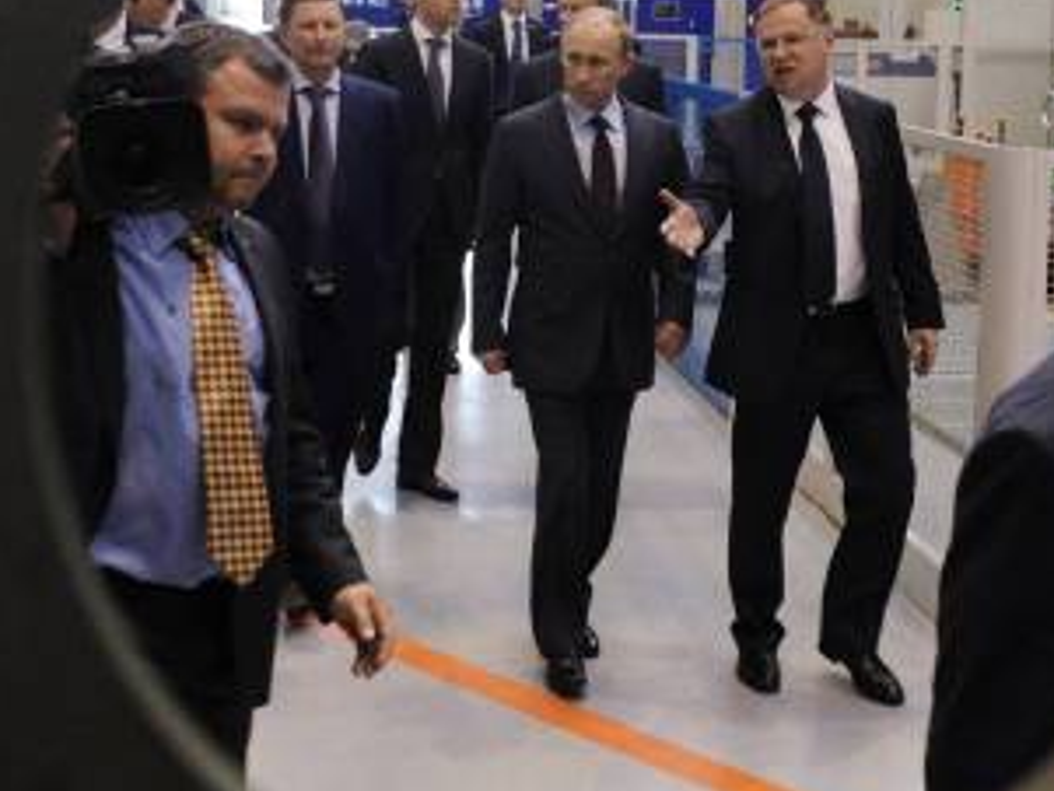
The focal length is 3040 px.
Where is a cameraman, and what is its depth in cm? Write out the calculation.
Position in the image: (197, 376)
Edge pixels: (148, 54), (239, 768)
Span in the image = √((239 - 148)² + (768 - 54)²) = 720 px
Real span ≈ 103.7 cm
Distance from the camera = focal length · real span / span in the image = 3040 · 103.7 / 720 = 437.8 cm
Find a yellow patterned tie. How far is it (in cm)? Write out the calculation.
Position in the image: (225, 425)
Edge pixels: (201, 236), (246, 579)
Span in the image = √((246 - 201)² + (579 - 236)²) = 346 px
Real span ≈ 50.0 cm
Distance from the camera = focal length · real span / span in the image = 3040 · 50.0 / 346 = 439.3 cm
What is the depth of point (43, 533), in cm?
213.5
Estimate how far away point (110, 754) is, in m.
2.15
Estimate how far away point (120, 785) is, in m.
2.15
